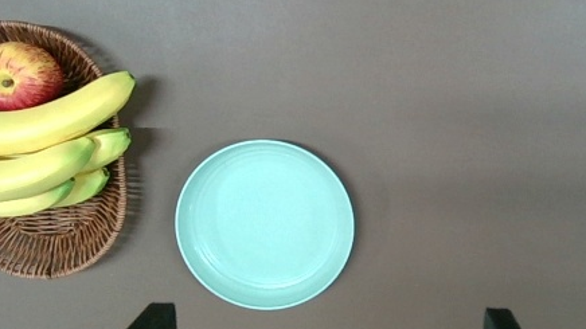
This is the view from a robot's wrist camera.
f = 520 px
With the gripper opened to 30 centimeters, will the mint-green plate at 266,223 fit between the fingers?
Yes
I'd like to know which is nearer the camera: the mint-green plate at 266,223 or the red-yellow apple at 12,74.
The red-yellow apple
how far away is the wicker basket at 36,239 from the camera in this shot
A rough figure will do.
0.59 meters
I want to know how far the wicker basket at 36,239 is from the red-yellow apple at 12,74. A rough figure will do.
0.20 meters
